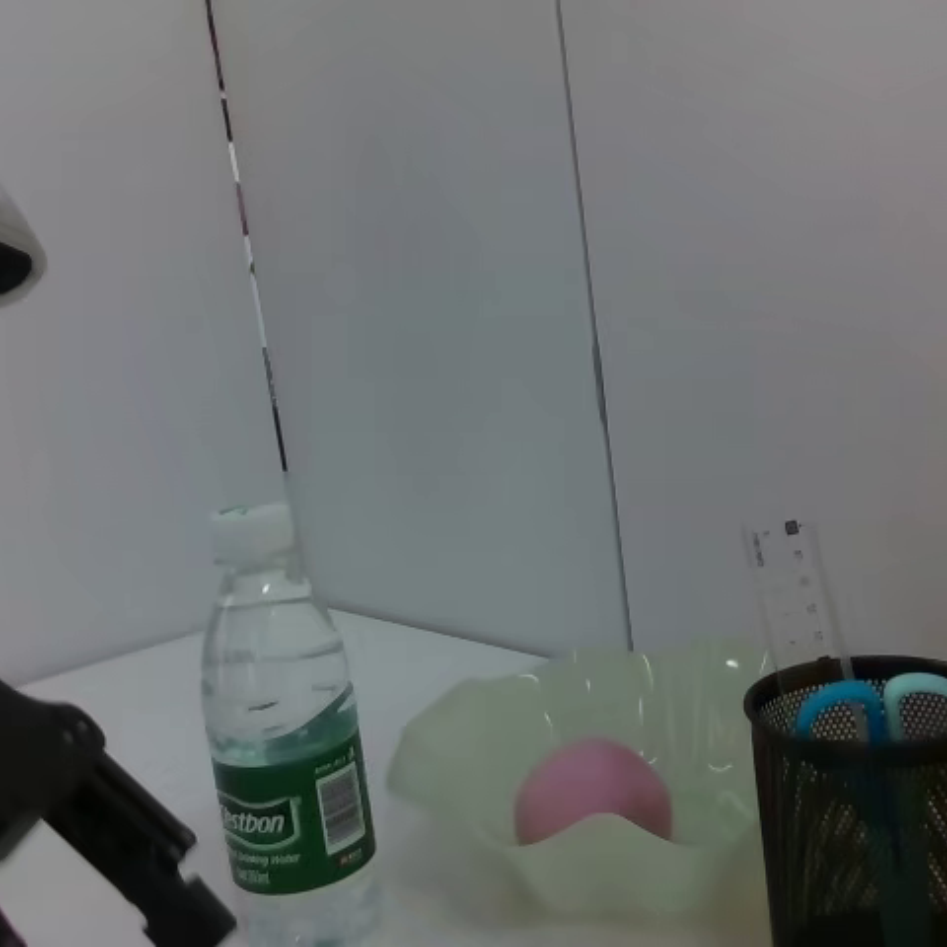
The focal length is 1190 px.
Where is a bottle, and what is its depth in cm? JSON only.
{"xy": [287, 750], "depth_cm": 46.4}
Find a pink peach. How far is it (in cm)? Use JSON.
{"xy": [594, 792], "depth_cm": 48.7}
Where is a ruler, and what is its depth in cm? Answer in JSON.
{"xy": [796, 594], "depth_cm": 43.3}
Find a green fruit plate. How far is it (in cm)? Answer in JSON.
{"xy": [464, 736], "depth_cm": 57.0}
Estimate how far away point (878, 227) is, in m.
0.56
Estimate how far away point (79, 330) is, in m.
0.94
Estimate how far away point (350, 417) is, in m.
0.95
